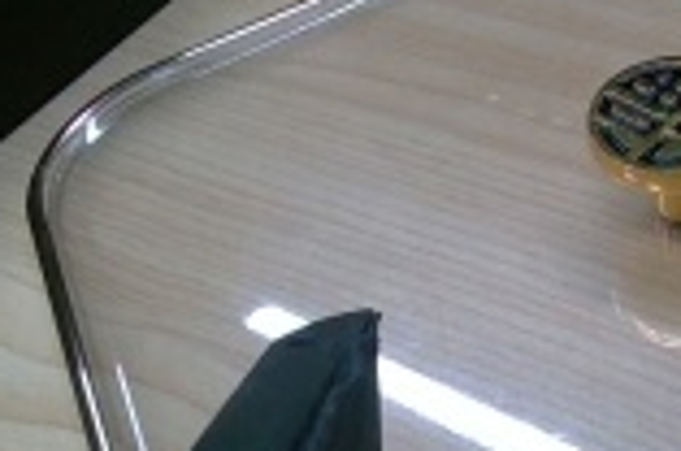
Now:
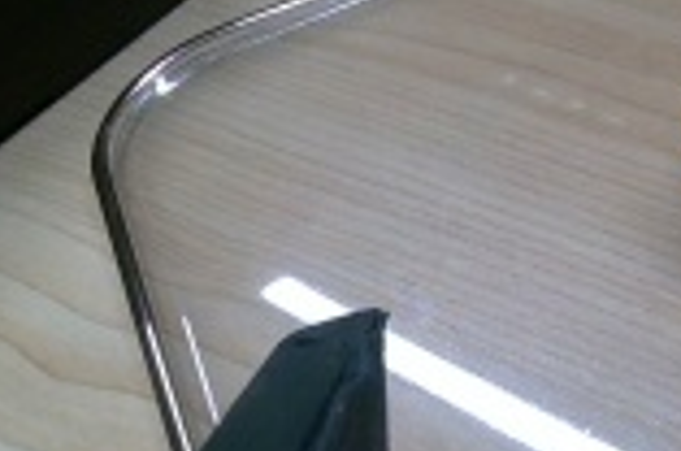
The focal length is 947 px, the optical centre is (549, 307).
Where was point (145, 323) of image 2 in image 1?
[76, 357]
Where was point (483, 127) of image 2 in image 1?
[408, 154]
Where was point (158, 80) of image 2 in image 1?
[92, 120]
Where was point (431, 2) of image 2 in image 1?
[360, 33]
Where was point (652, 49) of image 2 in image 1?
[571, 72]
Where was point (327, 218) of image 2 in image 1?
[256, 249]
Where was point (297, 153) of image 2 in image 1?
[228, 187]
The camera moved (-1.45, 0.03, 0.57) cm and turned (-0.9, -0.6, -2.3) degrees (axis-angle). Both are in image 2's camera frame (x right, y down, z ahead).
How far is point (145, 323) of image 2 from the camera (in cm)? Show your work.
In image 1: (76, 357)
Lens distortion: small
Corrected for the turn = (76, 357) rotated by (0.9, 0.6, 2.3) degrees = (87, 323)
Disparity in x = 87 - 145 = -58 px
Pixels from centre = 87 - 549 = -462 px
Depth = (focal length * move right - pixels from centre * move ahead) / disparity = (947 * (-1.45) - (-462) * 0.57) / (-58) = (-1373.15 - (-263.34)) / (-58) = -1109.81 / (-58) = 19.1 cm
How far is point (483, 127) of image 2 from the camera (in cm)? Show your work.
In image 1: (408, 154)
Lens distortion: small
Corrected for the turn = (408, 154) rotated by (0.9, 0.6, 2.3) degrees = (424, 134)
Disparity in x = 424 - 483 = -59 px
Pixels from centre = 424 - 549 = -125 px
Depth = (focal length * move right - pixels from centre * move ahead) / disparity = (947 * (-1.45) - (-125) * 0.57) / (-59) = (-1373.15 - (-71.25)) / (-59) = -1301.9 / (-59) = 22.1 cm
